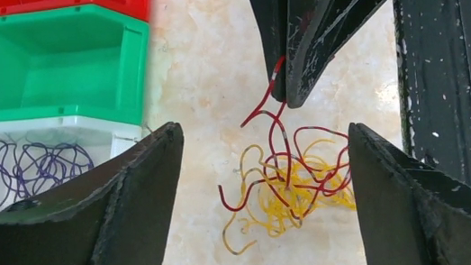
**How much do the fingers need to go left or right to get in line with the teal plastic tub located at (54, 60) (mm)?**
262 left

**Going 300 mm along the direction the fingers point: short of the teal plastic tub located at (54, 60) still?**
No

